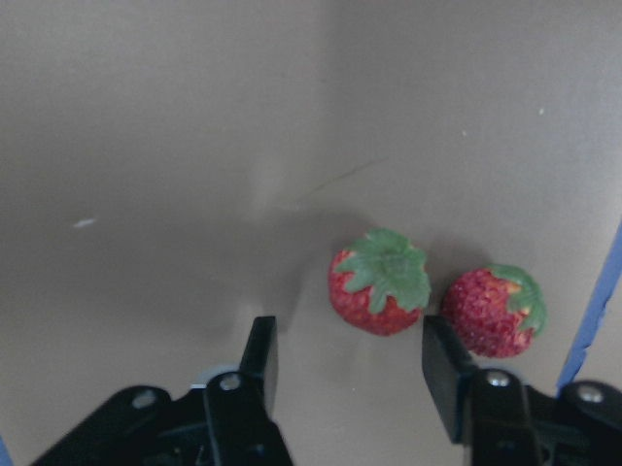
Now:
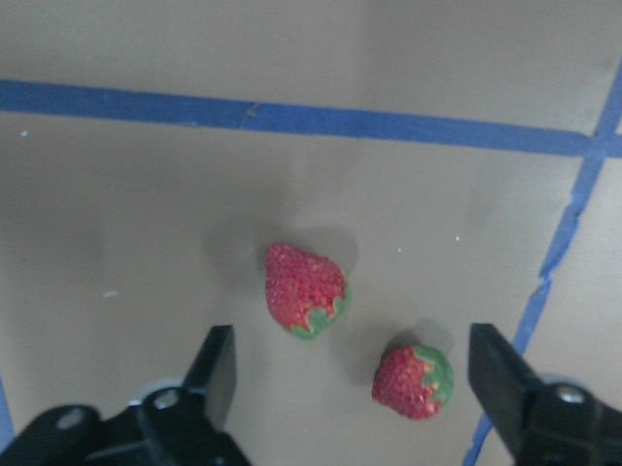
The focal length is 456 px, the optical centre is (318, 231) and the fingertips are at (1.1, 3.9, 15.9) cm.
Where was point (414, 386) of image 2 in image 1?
[497, 313]
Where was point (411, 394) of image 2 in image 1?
[494, 323]
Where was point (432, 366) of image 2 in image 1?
[519, 286]
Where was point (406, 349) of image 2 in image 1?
[479, 270]
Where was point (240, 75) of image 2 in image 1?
out of view
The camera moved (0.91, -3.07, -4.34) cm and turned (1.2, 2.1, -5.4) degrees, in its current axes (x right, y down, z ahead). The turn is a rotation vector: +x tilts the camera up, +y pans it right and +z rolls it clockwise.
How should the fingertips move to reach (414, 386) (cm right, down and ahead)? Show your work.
Match in image 1: (497, 313)
Lens distortion: small
Without the rotation = (497, 313) rotated by (-1.2, -2.1, 5.4) degrees = (470, 337)
Parallax in x = 470 - 414 = 56 px
Pixels from centre = 470 - 318 = 152 px
Depth = (focal length * move right - pixels from centre * move ahead) / parallax = (456 * 0.91 - 152 * (-4.34)) / 56 = (414.96 - (-659.68)) / 56 = 1074.64 / 56 = 19.2 cm
Right of the camera = (x - centre x) * depth / focal length = (414 - 318) * 19.2 / 456 = 4.0 cm
Down from the camera = (y - centre y) * depth / focal length = (386 - 231) * 19.2 / 456 = 6.5 cm
From the fingertips = (right, down, depth) - fingertips = (4.0, 6.5, 19.2) - (1.1, 3.9, 15.9) = (2.9, 2.6, 3.3) cm
Would closing now pinch that exact spot? no
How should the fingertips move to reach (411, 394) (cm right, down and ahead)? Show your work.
Match in image 1: (494, 323)
Lens distortion: small
Without the rotation = (494, 323) rotated by (-1.2, -2.1, 5.4) degrees = (466, 347)
Parallax in x = 466 - 411 = 55 px
Pixels from centre = 466 - 318 = 148 px
Depth = (focal length * move right - pixels from centre * move ahead) / parallax = (456 * 0.91 - 148 * (-4.34)) / 55 = (414.96 - (-642.32)) / 55 = 1057.28 / 55 = 19.2 cm
Right of the camera = (x - centre x) * depth / focal length = (411 - 318) * 19.2 / 456 = 3.9 cm
Down from the camera = (y - centre y) * depth / focal length = (394 - 231) * 19.2 / 456 = 6.9 cm
From the fingertips = (right, down, depth) - fingertips = (3.9, 6.9, 19.2) - (1.1, 3.9, 15.9) = (2.8, 3.0, 3.3) cm
Would closing now pinch that exact spot? no
